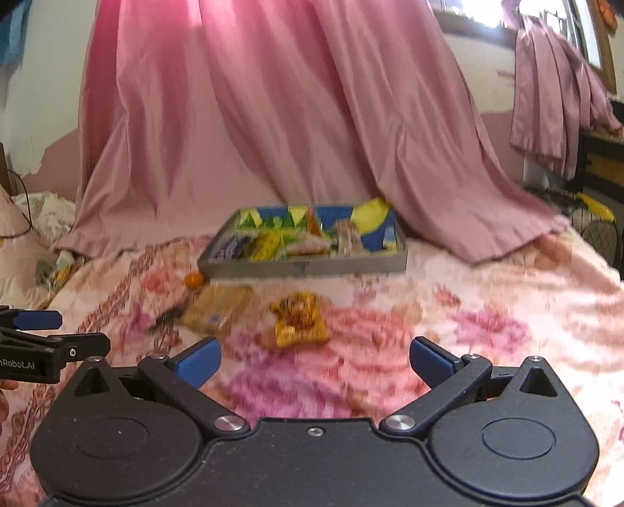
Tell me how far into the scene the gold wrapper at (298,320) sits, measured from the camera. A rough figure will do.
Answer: about 36 centimetres
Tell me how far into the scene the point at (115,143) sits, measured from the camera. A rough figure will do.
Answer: about 61 centimetres
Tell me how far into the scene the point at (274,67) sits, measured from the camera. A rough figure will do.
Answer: about 53 centimetres
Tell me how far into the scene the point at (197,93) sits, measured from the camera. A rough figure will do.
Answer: about 64 centimetres
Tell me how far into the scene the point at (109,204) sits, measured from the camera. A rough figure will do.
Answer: about 62 centimetres
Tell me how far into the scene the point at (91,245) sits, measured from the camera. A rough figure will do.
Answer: about 55 centimetres
